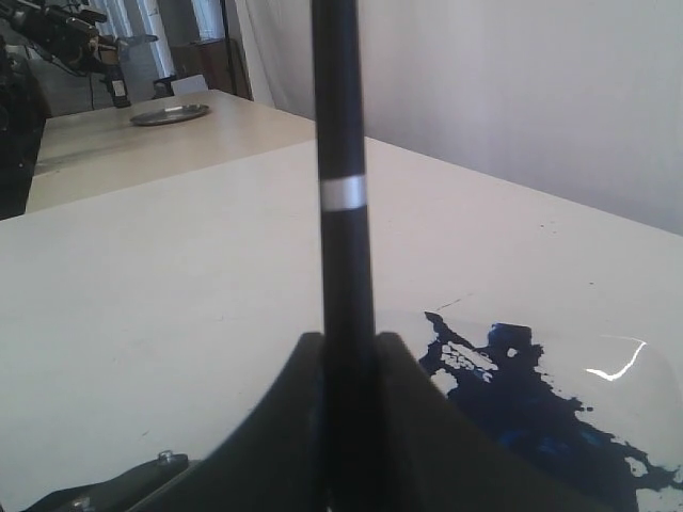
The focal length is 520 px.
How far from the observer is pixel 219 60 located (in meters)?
2.623

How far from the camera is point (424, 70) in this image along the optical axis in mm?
927

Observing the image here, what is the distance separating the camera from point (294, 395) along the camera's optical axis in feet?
0.302

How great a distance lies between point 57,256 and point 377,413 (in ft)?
2.517

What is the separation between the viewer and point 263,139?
4.310ft

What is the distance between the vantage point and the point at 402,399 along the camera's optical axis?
0.089m

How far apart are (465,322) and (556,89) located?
1.299 ft

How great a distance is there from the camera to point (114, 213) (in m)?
0.899

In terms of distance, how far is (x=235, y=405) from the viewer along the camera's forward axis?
407 mm

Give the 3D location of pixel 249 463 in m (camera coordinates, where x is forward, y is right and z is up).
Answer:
(0.073, -0.013, -0.032)

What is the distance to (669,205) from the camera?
60.8cm

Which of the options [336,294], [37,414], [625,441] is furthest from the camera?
[37,414]

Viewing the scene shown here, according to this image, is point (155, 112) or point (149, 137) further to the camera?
point (155, 112)

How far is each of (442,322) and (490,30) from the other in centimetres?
49.8

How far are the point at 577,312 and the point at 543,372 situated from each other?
99 mm

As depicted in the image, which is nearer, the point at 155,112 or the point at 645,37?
the point at 645,37

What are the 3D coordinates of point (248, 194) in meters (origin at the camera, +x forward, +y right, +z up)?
(0.909, -0.160, 0.065)

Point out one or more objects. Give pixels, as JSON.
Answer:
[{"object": "pale ring", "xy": [343, 192]}]
